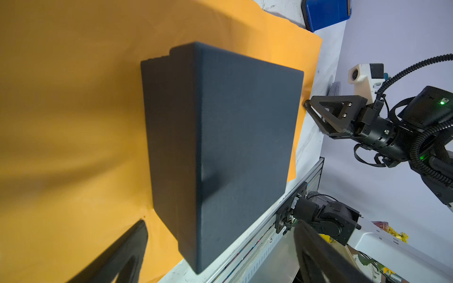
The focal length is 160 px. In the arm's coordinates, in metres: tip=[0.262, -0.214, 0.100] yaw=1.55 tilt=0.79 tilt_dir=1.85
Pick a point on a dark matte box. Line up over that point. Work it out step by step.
Dark matte box: pixel (222, 99)
Spot straight below the gripper: (208, 220)
Gap right in the image ≈ 0.011 m
Gap up in the image ≈ 0.070 m
Image right, in the arm's axes = (cos(yaw), sin(yaw)) = (cos(1.55), sin(1.55)) = (0.021, 1.000)
Image up, in the arm's axes = (-sin(yaw), cos(yaw)) = (-1.000, 0.021)
Move = gap right × image right + gap up × image up = 0.011 × (0.021, 1.000) + 0.070 × (-1.000, 0.021) = (-0.070, 0.012) m
Target = tip + move = (0.262, -0.214) + (-0.070, 0.012) = (0.192, -0.202) m
Length of the move = √((-0.070)² + 0.012²) = 0.071 m
Lined up already (within 0.02 m)? 0.071 ≥ 0.02, so no
